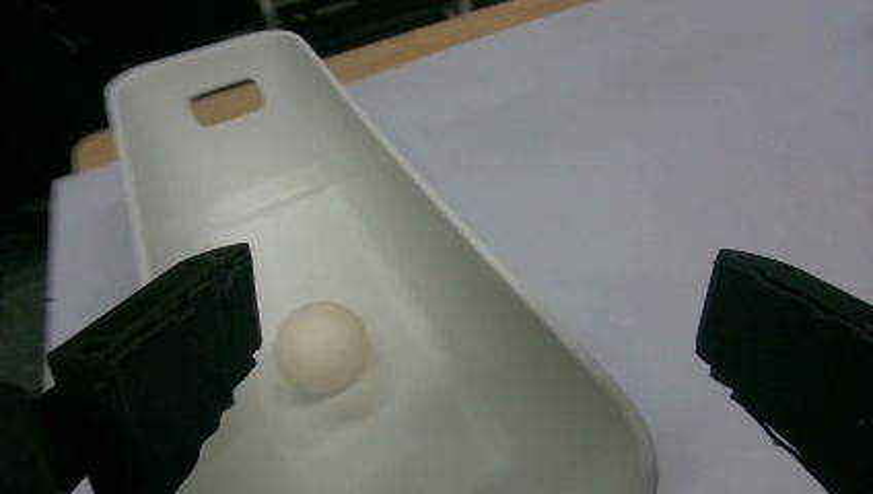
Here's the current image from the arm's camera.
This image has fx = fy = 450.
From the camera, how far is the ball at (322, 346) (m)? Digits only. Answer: 0.184
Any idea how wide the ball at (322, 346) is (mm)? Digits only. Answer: 38
